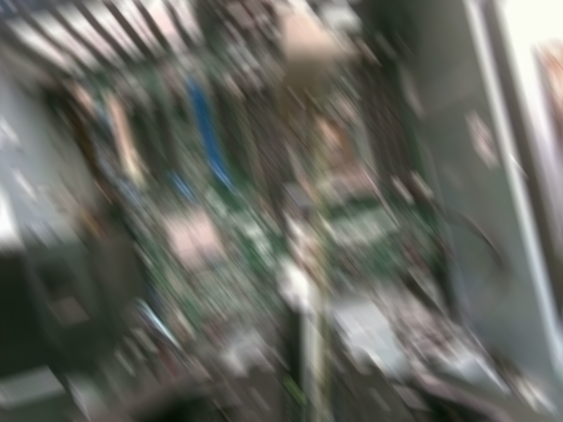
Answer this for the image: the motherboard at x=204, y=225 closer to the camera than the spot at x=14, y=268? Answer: No
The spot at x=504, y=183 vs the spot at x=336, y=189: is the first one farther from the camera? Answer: No
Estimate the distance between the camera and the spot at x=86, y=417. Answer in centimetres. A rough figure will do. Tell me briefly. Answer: The depth is 8 cm.
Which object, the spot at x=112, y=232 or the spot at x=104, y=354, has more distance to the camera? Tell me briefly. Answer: Looks like the spot at x=112, y=232.
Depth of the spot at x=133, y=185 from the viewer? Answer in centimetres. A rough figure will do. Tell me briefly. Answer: About 39 cm from the camera.
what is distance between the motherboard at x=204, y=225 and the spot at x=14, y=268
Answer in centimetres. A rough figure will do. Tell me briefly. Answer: Around 17 cm.
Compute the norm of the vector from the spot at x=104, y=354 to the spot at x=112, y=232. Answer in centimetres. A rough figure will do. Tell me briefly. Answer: I get 11 cm.
